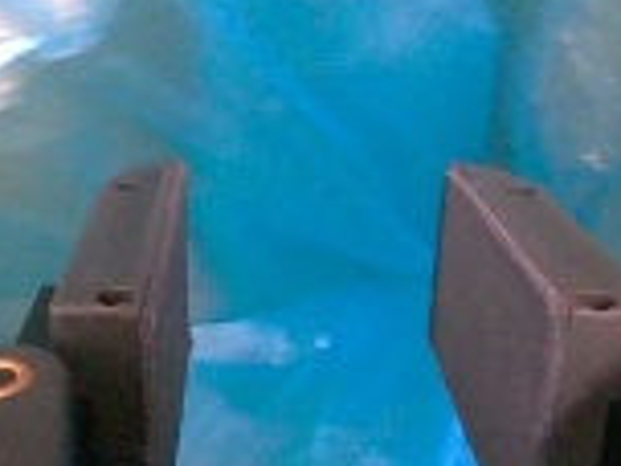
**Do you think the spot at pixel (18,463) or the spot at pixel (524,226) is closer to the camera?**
Between the spot at pixel (524,226) and the spot at pixel (18,463), the nearer to the camera turns out to be the spot at pixel (18,463).

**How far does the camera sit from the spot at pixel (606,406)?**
The distance between the lens and the spot at pixel (606,406) is 7.8 centimeters.

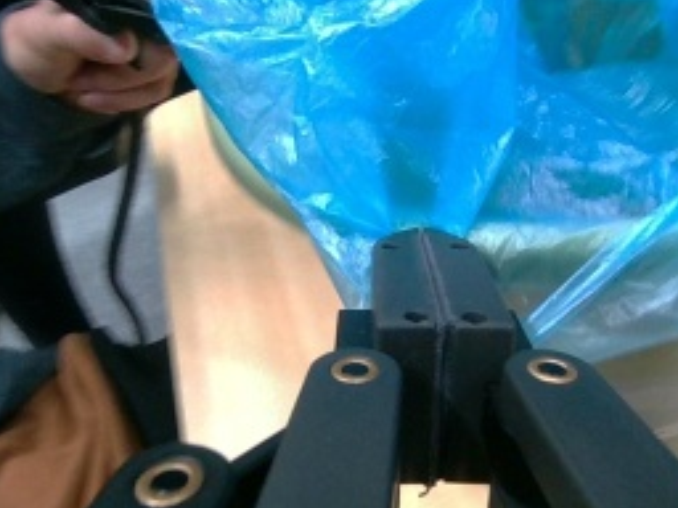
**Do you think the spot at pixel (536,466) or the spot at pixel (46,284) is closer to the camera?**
Between the spot at pixel (46,284) and the spot at pixel (536,466), the nearer to the camera turns out to be the spot at pixel (536,466).

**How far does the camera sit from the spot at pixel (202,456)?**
The distance between the lens and the spot at pixel (202,456) is 6.1 centimeters.

